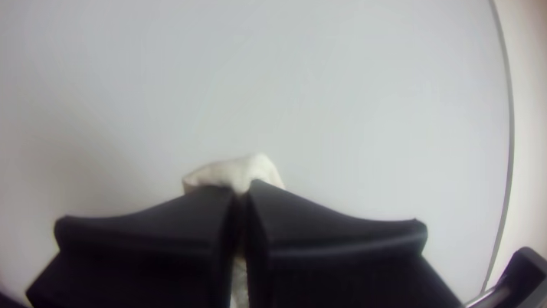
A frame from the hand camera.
Question: distance camera the spot at pixel <404, 73>
No need to be exact.
Answer: 45 centimetres.

Question: How far into the scene is the spot at pixel <388, 35>, counting from the camera? No need to be exact.
Answer: 43 centimetres.

Question: Depth estimate for the spot at pixel <397, 159>, please. No need to be exact.
Answer: 47 centimetres.

Question: what depth is the spot at pixel <455, 48> at
No need to be exact.
Answer: 43 centimetres.

Question: depth of the spot at pixel <103, 31>
No need to be exact.
Answer: 44 centimetres.

Question: I want to know how far the spot at pixel <434, 34> is from the camera. No need to be exact.
Answer: 43 centimetres.

